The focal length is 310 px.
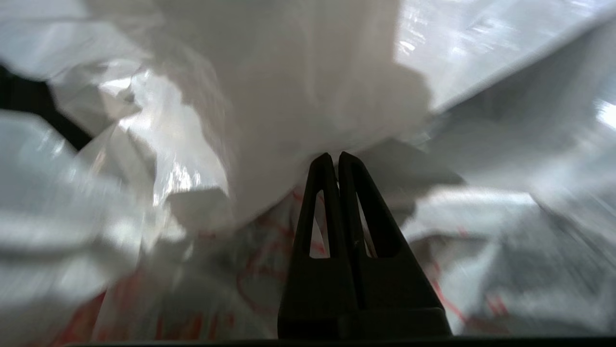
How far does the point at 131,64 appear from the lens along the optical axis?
114 millimetres

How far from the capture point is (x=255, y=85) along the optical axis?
11.2 centimetres

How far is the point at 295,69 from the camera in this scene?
0.110m
